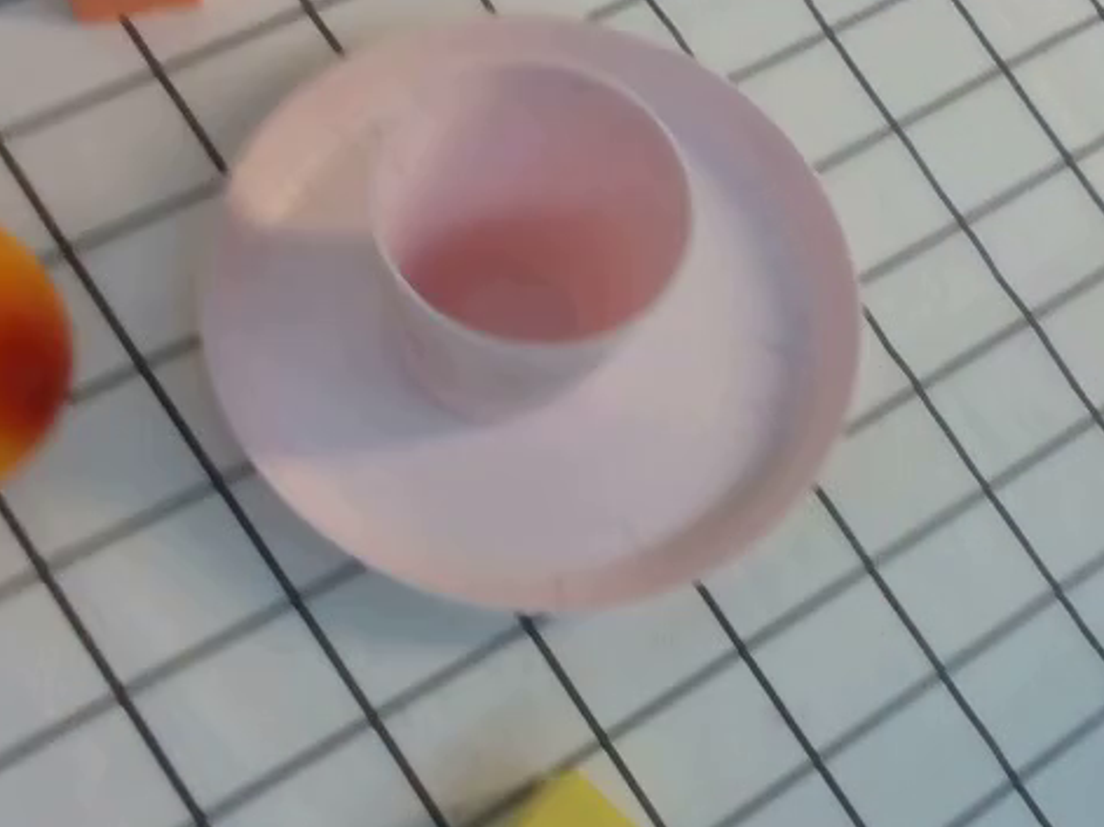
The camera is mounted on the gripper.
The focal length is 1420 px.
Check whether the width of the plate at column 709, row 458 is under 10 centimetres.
No.

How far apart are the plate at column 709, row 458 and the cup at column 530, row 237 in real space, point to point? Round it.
8 centimetres.

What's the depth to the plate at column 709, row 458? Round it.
42 centimetres.

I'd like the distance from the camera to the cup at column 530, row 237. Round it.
40 centimetres.

